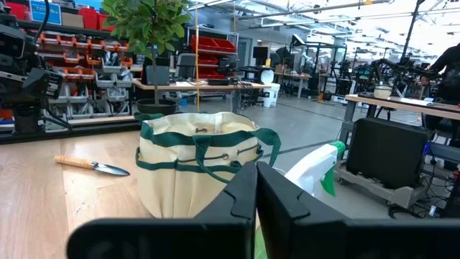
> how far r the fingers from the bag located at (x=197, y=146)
205 millimetres
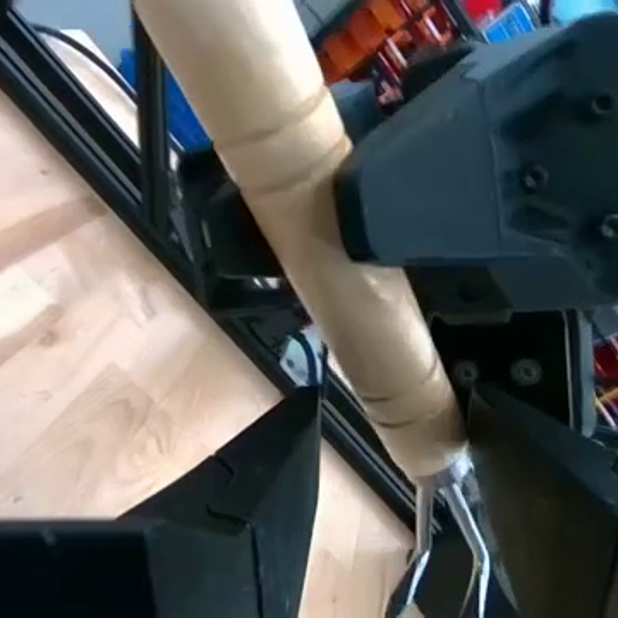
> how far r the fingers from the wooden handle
70 millimetres
